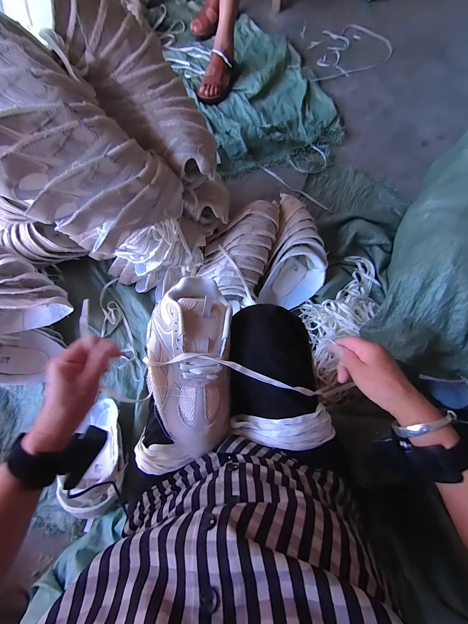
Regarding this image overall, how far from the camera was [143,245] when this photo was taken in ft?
1.987

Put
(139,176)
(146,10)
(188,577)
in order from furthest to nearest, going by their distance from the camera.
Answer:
(146,10)
(139,176)
(188,577)

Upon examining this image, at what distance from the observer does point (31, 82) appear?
0.353m

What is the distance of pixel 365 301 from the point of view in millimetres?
773

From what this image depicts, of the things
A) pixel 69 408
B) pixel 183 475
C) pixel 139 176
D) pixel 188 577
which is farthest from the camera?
pixel 139 176

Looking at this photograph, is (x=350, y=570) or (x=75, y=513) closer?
(x=350, y=570)

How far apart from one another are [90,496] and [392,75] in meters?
1.922

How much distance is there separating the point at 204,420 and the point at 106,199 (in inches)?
15.79

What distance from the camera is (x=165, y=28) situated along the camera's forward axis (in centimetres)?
113.0

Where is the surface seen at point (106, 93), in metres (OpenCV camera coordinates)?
(-0.239, -0.409, 0.445)

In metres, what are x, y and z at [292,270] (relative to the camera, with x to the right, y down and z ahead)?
(0.194, -0.138, 0.795)

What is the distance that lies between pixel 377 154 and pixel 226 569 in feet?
4.164

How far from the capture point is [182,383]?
0.341 meters

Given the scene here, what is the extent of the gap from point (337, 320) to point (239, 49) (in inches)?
52.94

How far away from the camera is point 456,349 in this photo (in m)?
0.517

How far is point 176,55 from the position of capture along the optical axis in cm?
108.2

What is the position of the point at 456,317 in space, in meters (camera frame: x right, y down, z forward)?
(0.467, 0.011, 0.501)

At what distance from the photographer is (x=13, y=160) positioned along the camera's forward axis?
36.2 centimetres

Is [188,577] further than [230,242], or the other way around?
[230,242]

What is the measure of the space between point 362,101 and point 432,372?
1.162 meters

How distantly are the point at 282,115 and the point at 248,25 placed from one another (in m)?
0.560

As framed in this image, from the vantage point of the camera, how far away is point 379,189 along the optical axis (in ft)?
2.999

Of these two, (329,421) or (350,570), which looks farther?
(329,421)
